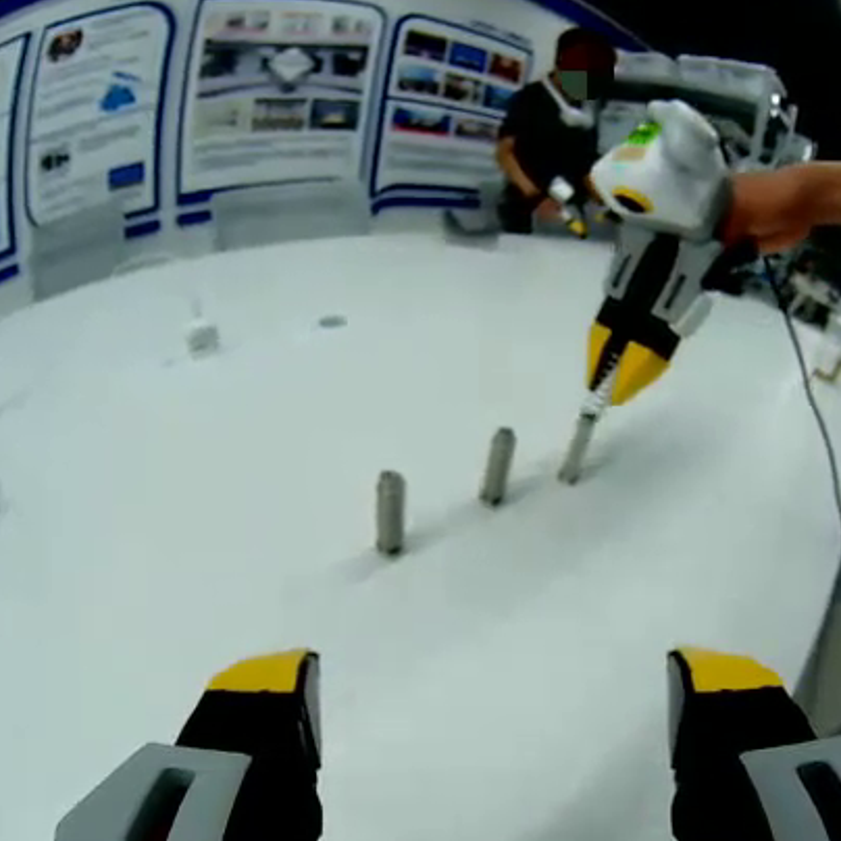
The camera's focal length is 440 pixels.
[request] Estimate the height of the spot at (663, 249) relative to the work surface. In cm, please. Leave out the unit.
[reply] 18.1
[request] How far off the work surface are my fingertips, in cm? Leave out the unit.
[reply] 9.4
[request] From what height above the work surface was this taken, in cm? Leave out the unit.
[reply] 20.7
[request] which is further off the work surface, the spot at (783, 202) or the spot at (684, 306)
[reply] spot at (783, 202)
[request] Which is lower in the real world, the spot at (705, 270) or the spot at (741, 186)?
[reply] spot at (705, 270)
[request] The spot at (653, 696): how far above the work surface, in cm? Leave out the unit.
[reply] 0.0
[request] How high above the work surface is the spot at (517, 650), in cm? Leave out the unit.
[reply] 0.0
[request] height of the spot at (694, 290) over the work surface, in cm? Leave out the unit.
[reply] 16.6
